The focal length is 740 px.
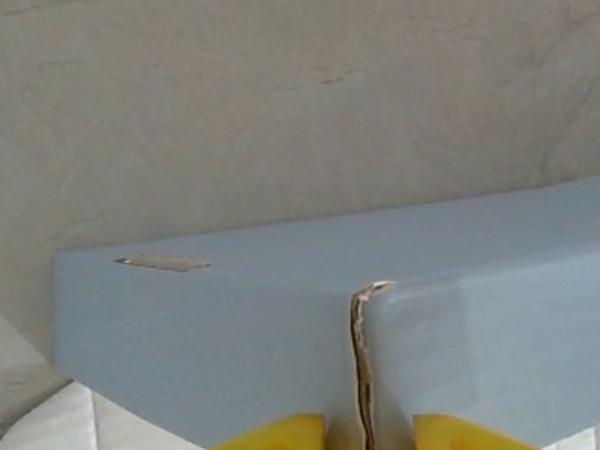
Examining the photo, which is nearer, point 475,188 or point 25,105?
point 25,105

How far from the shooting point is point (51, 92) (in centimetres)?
19.4

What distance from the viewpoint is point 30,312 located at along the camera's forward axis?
0.634ft

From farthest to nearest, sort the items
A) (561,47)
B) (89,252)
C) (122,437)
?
(561,47) > (122,437) > (89,252)

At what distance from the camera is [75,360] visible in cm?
17.9

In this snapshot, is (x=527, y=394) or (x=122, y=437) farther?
(x=122, y=437)

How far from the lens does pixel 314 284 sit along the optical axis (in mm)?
99

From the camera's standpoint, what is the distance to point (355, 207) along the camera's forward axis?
0.819ft

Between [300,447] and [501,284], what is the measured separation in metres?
0.036

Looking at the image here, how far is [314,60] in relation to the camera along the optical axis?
0.782 ft

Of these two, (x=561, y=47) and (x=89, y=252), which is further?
(x=561, y=47)

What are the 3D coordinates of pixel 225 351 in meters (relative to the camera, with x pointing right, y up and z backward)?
(-0.011, -0.019, -0.115)

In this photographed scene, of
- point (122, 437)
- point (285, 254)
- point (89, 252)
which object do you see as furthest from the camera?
point (122, 437)

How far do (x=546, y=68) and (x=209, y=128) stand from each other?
16.2 cm

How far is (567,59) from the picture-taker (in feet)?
1.025

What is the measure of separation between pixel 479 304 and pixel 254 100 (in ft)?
0.471

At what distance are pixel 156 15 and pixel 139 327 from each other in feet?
0.335

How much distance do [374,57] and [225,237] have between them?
0.312 feet

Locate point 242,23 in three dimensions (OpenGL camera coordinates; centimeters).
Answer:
(-1.7, 6.2, -22.4)

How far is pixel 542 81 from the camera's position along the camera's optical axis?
30.3cm

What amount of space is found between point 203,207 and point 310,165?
40mm

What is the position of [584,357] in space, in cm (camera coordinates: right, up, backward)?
(4.3, -2.0, -11.0)

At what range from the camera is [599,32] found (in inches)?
12.83
